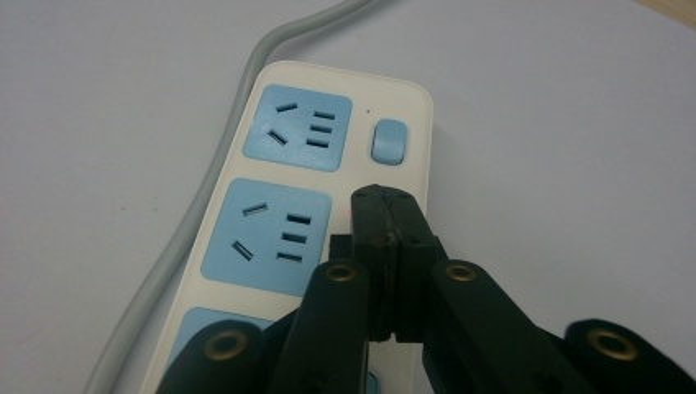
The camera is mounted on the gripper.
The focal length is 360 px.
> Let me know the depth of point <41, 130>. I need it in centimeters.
15.4 centimetres
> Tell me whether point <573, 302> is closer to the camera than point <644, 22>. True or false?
True
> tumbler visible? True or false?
False
